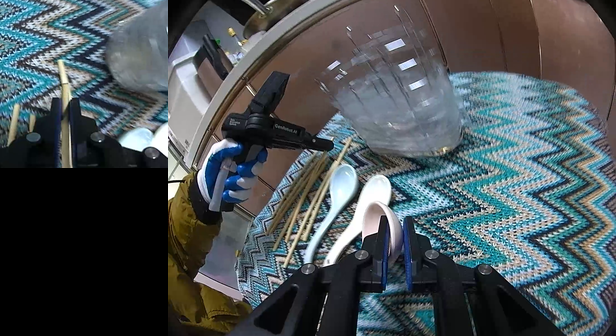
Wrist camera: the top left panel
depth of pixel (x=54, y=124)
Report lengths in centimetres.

Its depth is about 9.4 cm.

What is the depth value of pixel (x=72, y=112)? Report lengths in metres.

0.109 m.

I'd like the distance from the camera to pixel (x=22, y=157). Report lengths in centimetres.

6.8 cm.

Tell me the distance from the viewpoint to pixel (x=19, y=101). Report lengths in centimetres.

Estimated at 15.2 cm.

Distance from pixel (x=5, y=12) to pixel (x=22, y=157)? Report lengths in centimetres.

roughly 14.5 cm

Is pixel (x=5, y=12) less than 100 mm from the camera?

Nope

